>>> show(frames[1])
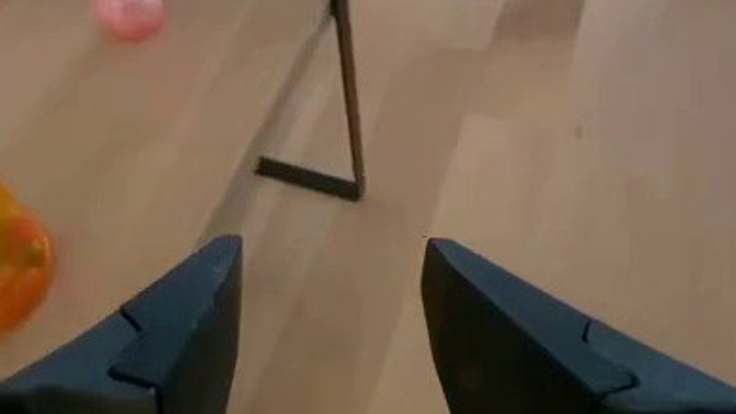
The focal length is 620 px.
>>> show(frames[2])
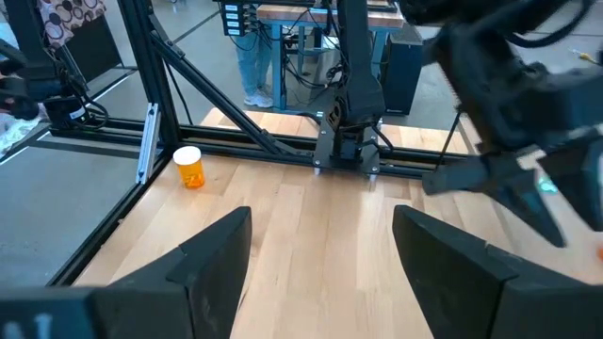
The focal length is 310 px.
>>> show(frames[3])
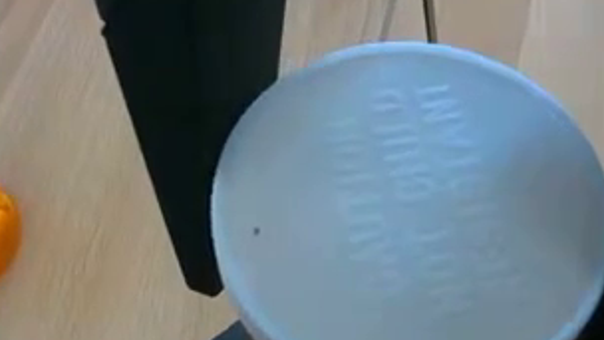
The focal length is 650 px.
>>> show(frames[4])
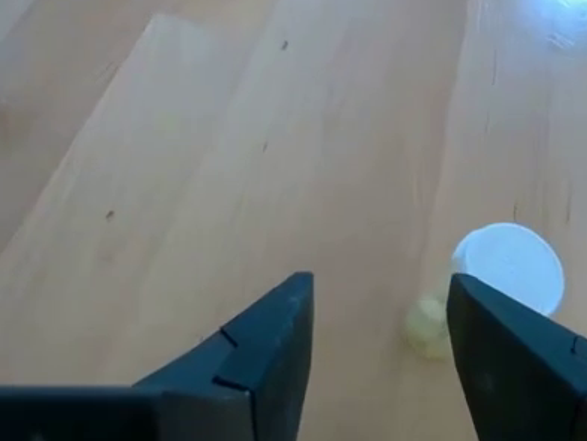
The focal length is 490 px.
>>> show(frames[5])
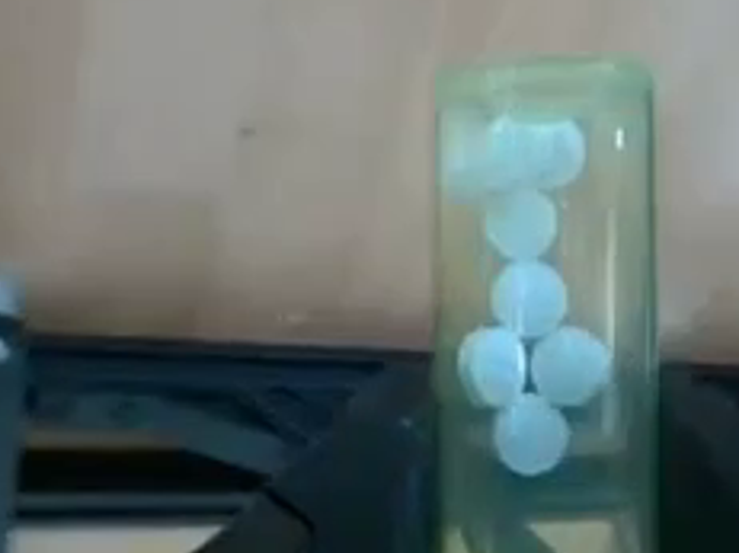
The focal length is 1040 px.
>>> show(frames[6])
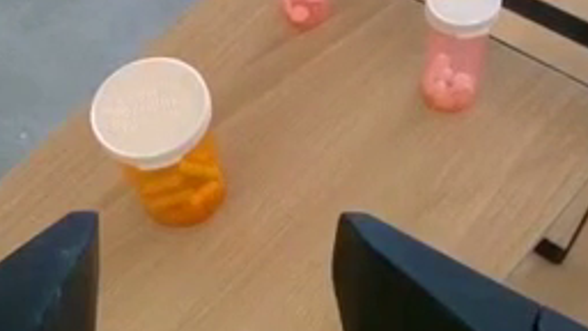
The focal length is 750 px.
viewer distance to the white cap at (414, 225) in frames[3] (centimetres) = 7.2
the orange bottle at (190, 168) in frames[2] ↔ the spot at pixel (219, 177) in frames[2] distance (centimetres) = 6.6
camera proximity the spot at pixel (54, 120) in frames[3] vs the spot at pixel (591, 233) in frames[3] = spot at pixel (591, 233) in frames[3]
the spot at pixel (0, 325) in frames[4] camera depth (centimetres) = 16.3
